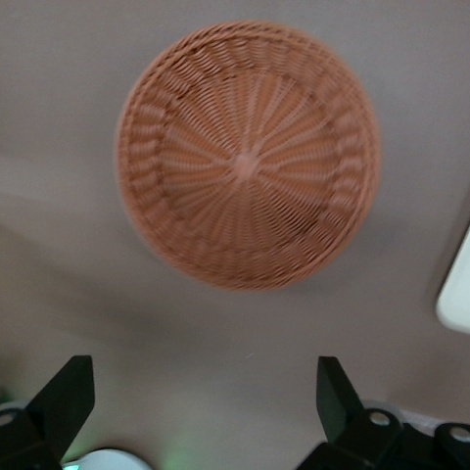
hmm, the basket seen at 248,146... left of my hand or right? right
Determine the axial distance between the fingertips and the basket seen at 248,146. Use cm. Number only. 31.4
